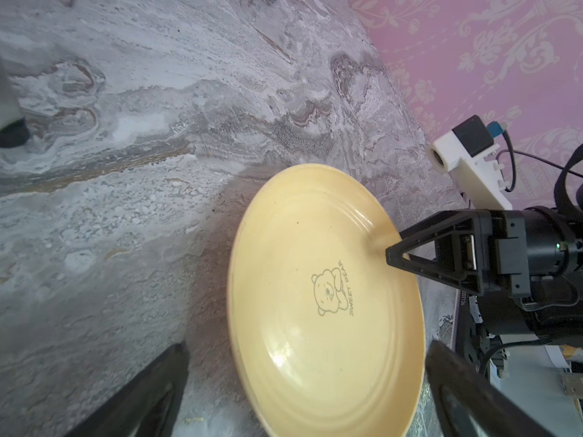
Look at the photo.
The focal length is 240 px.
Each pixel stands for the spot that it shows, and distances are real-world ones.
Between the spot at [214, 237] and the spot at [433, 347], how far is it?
13.4 centimeters.
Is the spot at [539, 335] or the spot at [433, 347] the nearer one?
The spot at [433, 347].
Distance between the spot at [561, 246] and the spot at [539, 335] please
17.2 centimeters.
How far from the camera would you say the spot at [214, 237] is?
16.6 centimeters.
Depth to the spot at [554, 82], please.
41.0 centimeters.
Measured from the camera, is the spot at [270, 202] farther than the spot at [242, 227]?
Yes.
